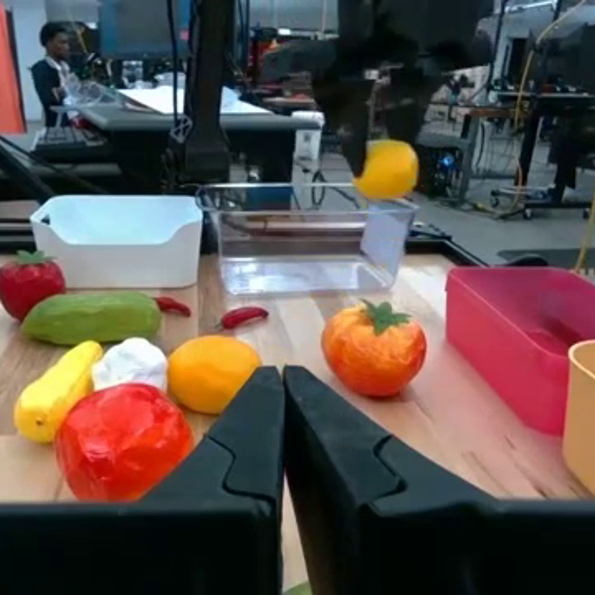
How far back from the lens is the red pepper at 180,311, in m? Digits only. 0.563
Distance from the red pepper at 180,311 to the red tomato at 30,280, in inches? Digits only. 6.0
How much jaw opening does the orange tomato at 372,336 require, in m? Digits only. 0.074
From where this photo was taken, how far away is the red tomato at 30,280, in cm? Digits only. 50.6
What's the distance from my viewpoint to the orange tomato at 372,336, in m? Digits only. 0.404
